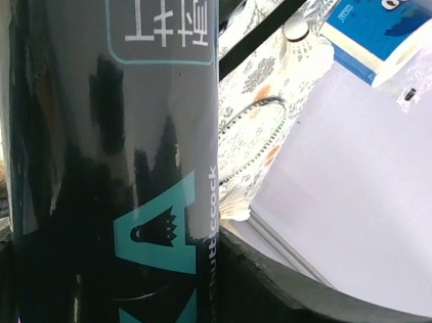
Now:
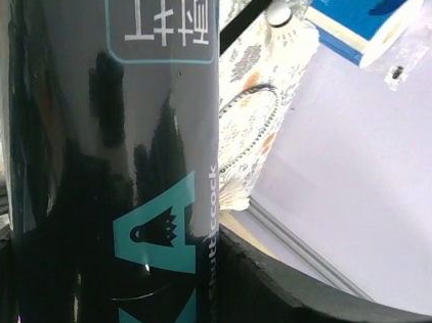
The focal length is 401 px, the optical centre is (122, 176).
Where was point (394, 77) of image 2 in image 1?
[407, 98]
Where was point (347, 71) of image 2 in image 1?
[358, 88]
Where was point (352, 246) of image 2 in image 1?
[349, 263]
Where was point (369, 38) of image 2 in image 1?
[383, 58]
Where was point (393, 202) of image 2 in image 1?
[394, 222]
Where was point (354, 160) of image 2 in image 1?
[358, 178]
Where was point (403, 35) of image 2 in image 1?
[417, 57]
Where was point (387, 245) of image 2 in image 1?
[385, 264]
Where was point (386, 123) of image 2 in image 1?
[392, 143]
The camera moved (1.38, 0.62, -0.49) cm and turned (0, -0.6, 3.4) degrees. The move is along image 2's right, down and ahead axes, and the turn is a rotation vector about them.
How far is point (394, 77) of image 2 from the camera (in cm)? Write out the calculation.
Same point in image 1: (407, 98)
Lens distortion: too large to triangulate
Depth by eye ≈ 50.3 cm
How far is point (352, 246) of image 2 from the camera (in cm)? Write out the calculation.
Same point in image 1: (349, 263)
Lens distortion: small
With the camera's turn undone = (349, 263) rotated by (0, 0.6, -3.4) degrees = (359, 250)
Disparity in x = 359 − 352 = 7 px, too small to triangulate
Depth by eye ≈ 89.0 cm
